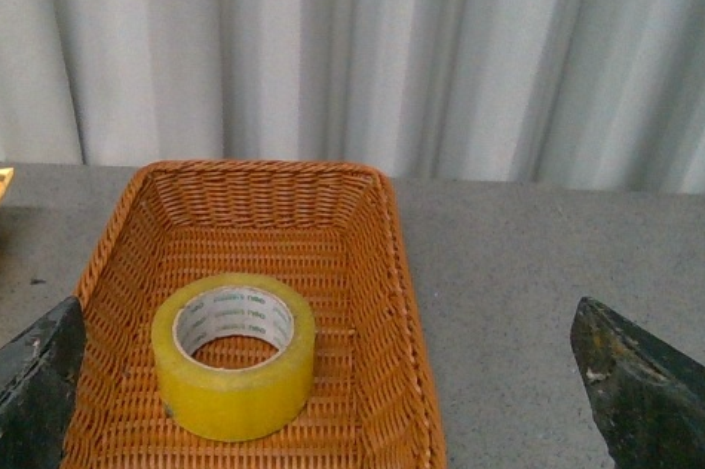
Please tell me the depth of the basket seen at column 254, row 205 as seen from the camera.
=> 58.9 centimeters.
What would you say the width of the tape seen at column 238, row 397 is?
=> 10.2 centimeters.
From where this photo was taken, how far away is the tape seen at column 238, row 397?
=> 35.7 centimeters.
